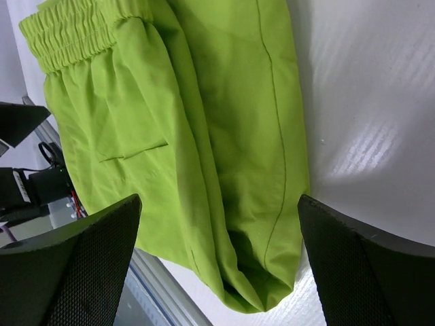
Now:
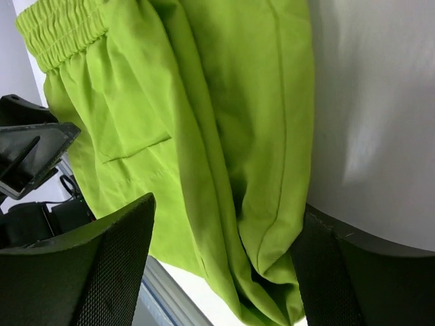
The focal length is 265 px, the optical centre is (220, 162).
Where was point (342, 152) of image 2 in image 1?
[330, 153]
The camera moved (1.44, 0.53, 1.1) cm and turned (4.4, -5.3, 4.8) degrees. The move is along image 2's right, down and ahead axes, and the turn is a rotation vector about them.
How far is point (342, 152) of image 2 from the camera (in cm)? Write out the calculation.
In image 1: (330, 153)
Lens distortion: small
Without the rotation = (330, 153) rotated by (-4.4, 5.3, -4.8) degrees = (359, 163)
Parallax in x = 359 - 342 = 17 px
Pixels from centre = 359 - 220 = 139 px
Depth = (focal length × move right - pixels from centre × move ahead) / parallax = (265 × 1.44 - 139 × 1.1) / 17 = (381.6 - 152.9) / 17 = 228.7 / 17 = 13.5 cm
